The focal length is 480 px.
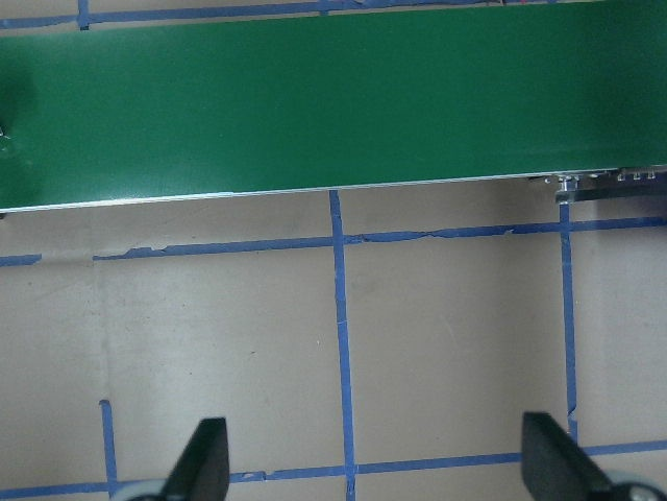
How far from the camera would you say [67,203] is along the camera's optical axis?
0.422m

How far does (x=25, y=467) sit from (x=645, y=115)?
69.9cm

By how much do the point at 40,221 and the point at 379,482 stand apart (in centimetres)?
44.5

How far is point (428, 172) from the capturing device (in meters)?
0.427

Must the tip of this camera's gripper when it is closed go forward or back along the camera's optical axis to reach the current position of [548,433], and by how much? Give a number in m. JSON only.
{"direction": "back", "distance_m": 0.031}

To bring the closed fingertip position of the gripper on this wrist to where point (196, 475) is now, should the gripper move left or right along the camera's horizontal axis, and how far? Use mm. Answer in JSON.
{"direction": "left", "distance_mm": 45}

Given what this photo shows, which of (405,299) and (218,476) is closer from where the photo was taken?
(218,476)

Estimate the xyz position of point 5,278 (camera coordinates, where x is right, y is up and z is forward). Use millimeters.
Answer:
(-338, -28, 495)

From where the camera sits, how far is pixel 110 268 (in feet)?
1.632

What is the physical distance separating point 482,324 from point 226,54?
14.27 inches

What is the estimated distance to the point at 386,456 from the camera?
51.4cm

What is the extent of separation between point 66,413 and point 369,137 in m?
0.417

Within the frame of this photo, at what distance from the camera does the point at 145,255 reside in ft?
1.633

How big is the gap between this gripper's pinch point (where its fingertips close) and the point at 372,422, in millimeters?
373

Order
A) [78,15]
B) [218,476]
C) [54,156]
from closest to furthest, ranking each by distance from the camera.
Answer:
[218,476]
[54,156]
[78,15]

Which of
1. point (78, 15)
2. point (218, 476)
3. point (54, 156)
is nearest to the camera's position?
point (218, 476)

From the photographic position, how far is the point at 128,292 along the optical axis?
0.499 meters

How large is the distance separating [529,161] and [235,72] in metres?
0.271

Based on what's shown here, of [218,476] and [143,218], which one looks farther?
[143,218]

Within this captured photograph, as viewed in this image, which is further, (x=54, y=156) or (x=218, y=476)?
(x=54, y=156)

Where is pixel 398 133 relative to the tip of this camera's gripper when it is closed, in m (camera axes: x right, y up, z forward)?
(0.044, 0.161, 0.266)

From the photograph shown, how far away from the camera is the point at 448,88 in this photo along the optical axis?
0.427 m

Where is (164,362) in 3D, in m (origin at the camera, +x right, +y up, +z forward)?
(-0.178, -0.116, 0.503)

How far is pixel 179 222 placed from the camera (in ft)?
1.631

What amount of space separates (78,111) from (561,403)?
553 millimetres

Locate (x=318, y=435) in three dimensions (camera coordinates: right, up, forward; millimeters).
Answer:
(-18, -195, 511)

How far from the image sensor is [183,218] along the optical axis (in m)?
0.497
